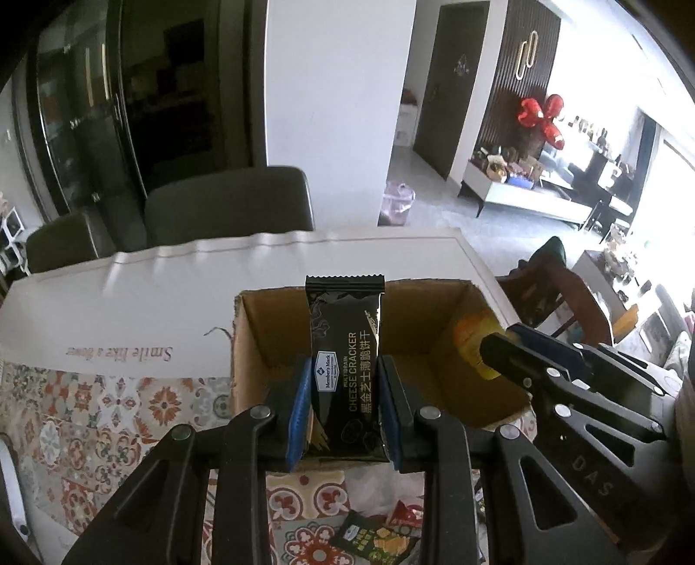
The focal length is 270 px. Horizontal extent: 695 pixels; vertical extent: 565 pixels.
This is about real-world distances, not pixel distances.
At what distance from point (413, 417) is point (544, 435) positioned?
0.05 metres

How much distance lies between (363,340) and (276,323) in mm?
156

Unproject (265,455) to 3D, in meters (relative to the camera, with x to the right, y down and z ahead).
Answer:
(-0.022, 0.045, 0.063)

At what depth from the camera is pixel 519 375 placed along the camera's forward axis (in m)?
0.10

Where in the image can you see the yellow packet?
(471, 337)

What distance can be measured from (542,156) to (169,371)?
3.18 m

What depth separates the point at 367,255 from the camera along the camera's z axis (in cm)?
49.2

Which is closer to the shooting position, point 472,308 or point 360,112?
point 472,308

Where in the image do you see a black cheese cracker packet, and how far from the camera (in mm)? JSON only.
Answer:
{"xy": [345, 370], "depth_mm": 108}

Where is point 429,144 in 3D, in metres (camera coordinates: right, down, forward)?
(0.998, -1.769, 2.646)

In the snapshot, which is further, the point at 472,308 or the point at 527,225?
the point at 527,225

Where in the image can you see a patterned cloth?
(108, 404)

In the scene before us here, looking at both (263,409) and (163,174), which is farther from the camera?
(163,174)

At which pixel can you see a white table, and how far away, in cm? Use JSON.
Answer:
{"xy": [130, 296], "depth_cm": 37.9}

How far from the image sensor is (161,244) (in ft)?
1.54

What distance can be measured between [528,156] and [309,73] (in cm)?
213.8

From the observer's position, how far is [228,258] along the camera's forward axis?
0.46 m

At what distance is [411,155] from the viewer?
288.3cm

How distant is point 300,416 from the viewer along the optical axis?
81 millimetres

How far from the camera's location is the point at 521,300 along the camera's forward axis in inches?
22.90

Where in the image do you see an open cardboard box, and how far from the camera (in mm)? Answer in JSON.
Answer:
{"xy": [260, 330], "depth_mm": 256}

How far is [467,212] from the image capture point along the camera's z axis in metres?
2.08
